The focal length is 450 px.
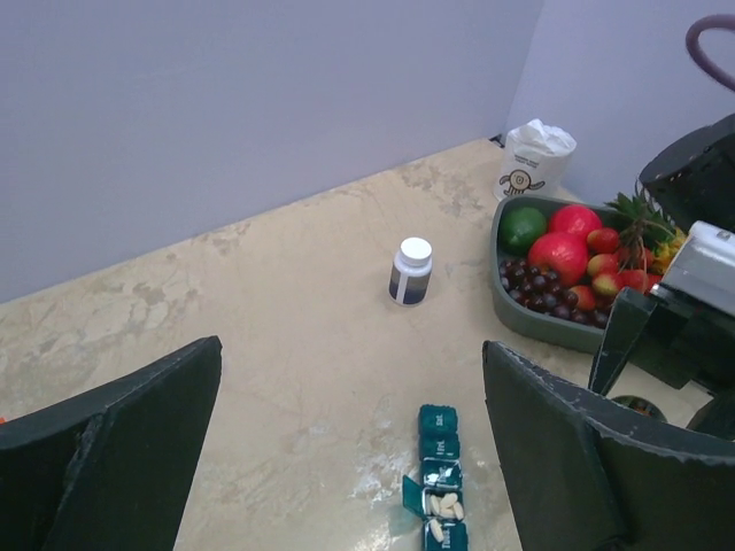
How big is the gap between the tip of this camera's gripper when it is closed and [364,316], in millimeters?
441

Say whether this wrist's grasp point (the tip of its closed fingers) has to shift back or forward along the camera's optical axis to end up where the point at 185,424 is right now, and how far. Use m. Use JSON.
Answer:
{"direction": "back", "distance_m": 0.028}

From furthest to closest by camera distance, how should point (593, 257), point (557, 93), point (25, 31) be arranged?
1. point (557, 93)
2. point (593, 257)
3. point (25, 31)

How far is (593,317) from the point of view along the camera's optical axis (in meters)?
0.572

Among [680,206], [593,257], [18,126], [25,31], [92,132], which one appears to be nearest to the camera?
[680,206]

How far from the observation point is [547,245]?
614 mm

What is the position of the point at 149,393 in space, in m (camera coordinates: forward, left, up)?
(0.101, 0.051, -0.026)

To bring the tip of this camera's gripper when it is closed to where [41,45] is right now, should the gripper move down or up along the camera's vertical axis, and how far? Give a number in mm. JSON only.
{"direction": "up", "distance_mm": 249}

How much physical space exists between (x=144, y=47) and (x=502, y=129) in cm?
71.4

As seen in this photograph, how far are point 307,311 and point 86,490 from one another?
51.0 cm

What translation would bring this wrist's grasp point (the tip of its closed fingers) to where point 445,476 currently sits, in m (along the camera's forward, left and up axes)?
(0.285, -0.076, -0.168)

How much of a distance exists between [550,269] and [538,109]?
431mm

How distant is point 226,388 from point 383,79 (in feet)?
1.656

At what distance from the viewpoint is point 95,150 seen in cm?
51.3

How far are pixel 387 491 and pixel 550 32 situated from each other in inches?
31.63

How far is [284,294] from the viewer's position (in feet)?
1.976

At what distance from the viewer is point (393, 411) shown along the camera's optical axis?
0.501 m

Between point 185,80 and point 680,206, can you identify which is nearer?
point 680,206

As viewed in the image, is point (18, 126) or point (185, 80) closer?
point (18, 126)

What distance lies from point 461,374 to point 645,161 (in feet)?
1.691

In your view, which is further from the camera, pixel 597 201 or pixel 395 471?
pixel 597 201

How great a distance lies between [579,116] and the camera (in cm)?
81.3

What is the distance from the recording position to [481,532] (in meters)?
0.424

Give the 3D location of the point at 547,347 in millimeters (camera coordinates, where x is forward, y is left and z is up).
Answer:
(579, -224, -88)

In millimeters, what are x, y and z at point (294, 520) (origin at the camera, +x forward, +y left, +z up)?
(418, 75, -227)

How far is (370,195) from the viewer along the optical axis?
766mm

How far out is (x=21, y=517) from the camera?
0.211ft
